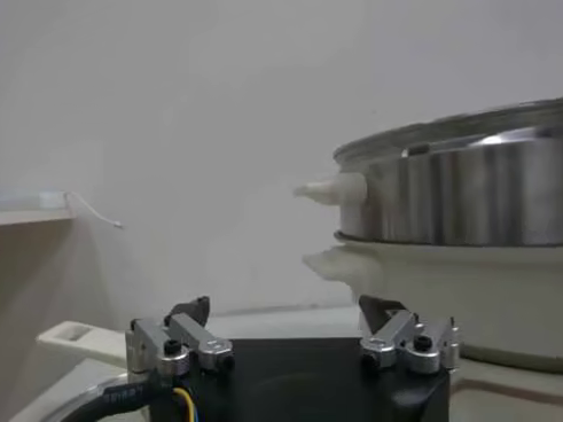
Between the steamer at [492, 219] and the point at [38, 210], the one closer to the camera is the steamer at [492, 219].
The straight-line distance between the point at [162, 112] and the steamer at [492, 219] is 60.2 cm.
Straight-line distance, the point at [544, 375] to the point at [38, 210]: 74.9 cm.
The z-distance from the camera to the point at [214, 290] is 68.9 cm.
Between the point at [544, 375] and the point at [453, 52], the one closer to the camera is the point at [544, 375].
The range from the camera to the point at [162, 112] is 67.9 cm.
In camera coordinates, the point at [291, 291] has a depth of 67.5 cm.
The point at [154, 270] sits 70.0 cm from the camera.
